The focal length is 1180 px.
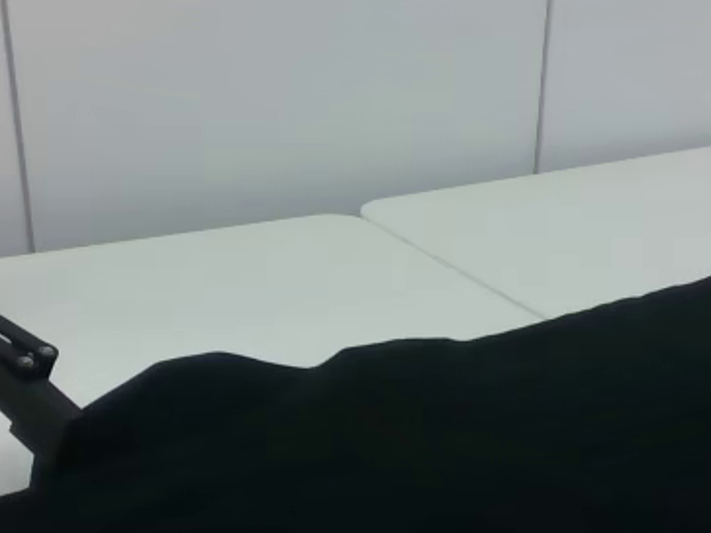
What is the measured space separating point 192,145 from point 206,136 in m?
0.01

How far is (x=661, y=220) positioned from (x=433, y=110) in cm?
18.8

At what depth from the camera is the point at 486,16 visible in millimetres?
884

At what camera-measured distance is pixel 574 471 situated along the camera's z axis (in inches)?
19.06

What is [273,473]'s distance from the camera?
0.47 metres

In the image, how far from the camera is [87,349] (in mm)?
605

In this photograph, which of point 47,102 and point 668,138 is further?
point 668,138

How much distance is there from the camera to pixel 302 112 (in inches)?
33.34

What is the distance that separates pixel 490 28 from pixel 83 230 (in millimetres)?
332

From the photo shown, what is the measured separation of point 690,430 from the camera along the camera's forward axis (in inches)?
20.45

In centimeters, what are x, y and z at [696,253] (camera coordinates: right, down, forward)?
(21.3, -0.8, 75.1)

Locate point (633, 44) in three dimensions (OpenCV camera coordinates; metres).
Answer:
(0.217, -0.173, 0.946)

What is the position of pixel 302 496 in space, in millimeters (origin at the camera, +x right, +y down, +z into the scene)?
(-21, 89, 456)

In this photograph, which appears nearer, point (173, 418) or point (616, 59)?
point (173, 418)

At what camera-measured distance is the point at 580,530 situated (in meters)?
0.44

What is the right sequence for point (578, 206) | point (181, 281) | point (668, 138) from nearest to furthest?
1. point (181, 281)
2. point (578, 206)
3. point (668, 138)

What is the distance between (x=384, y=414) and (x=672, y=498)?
0.13 m

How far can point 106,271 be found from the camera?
714 millimetres

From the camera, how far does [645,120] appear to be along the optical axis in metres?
0.98

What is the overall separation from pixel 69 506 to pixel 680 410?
0.897 ft

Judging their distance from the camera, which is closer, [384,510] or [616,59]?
[384,510]

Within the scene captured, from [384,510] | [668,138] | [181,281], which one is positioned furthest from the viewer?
[668,138]

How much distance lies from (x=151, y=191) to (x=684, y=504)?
47.0 cm
